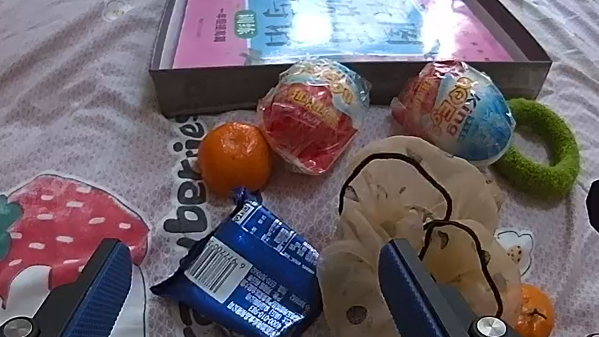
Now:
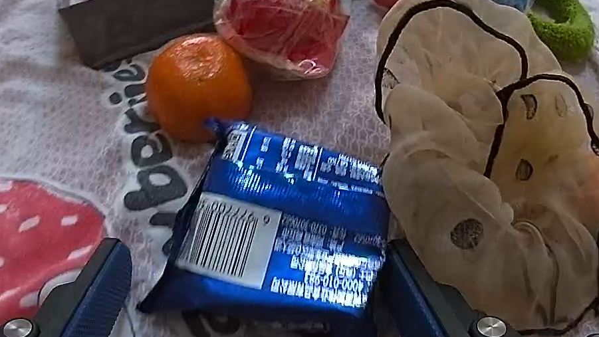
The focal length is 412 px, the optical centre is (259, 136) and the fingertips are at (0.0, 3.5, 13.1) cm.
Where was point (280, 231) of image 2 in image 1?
[248, 275]
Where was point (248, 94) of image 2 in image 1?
[266, 173]
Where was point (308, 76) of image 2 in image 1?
[308, 172]
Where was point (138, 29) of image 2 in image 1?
[208, 95]
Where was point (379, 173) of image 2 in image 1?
[320, 261]
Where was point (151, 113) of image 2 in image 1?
[198, 167]
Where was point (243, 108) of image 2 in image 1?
[261, 182]
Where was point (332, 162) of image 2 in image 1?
[297, 245]
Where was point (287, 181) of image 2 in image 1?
[265, 247]
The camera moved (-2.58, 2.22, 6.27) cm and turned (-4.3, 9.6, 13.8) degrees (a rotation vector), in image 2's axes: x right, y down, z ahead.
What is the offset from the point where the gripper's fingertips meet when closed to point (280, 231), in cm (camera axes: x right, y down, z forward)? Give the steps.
In image 1: (248, 275)
Lens distortion: small
With the camera's turn undone = (248, 275) rotated by (4.3, -9.6, -13.8) degrees = (209, 250)
Shift in x = 209 - 280 = -71 px
Pixels from centre = 209 - 259 = -50 px
Depth = (focal length · move right - pixels from centre · move ahead) / shift = (412 · (-2.58) - (-50) · 6.27) / (-71) = (-1062.96 - (-313.5)) / (-71) = -749.46 / (-71) = 10.6 cm
Right of the camera = (x - centre x) · depth / focal length = (280 - 259) · 10.6 / 412 = 0.5 cm
Down from the camera = (y - centre y) · depth / focal length = (231 - 136) · 10.6 / 412 = 2.4 cm
Offset = (right, down, depth) - fingertips = (0.5, 2.4, 10.6) - (0.0, 3.5, 13.1) = (0.5, -1.1, -2.5) cm
Between the fingers? maybe
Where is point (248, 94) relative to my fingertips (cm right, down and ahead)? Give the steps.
In image 1: (266, 173)
Lens distortion: small
With the camera's turn undone = (266, 173) rotated by (4.3, -9.6, -13.8) degrees = (202, 148)
Shift in y = 148 - 94 = 54 px
Pixels from centre = 148 - 136 = 12 px
Depth = (focal length · move down - pixels from centre · move ahead) / shift = (412 · 2.22 - 12 · 6.27) / 54 = (914.64 - 75.24) / 54 = 839.4 / 54 = 15.5 cm
Right of the camera = (x - centre x) · depth / focal length = (248 - 259) · 15.5 / 412 = -0.4 cm
Down from the camera = (y - centre y) · depth / focal length = (94 - 136) · 15.5 / 412 = -1.6 cm
Offset = (right, down, depth) - fingertips = (-0.4, -1.6, 15.5) - (0.0, 3.5, 13.1) = (-0.4, -5.1, 2.4) cm
Between the fingers? no
